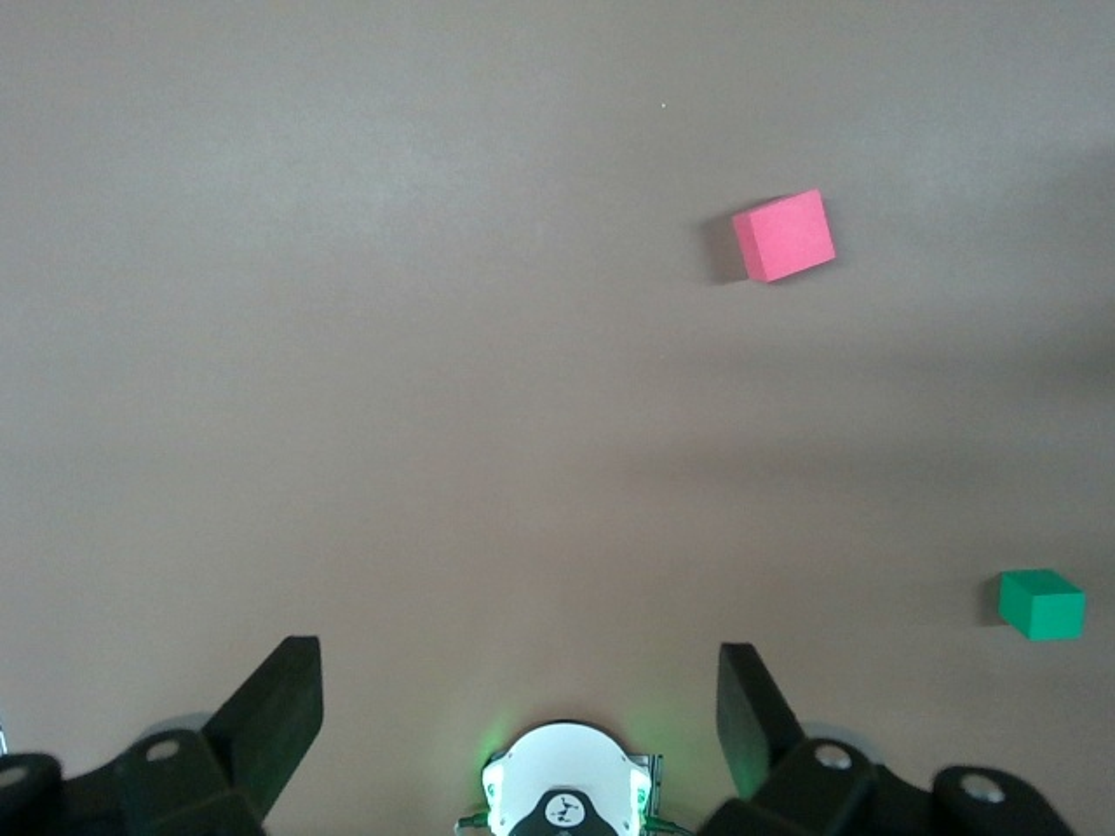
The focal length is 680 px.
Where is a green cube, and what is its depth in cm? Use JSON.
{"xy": [1039, 601], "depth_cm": 64.4}
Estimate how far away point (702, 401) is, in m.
0.650
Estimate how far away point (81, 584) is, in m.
0.714
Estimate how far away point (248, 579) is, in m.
0.708
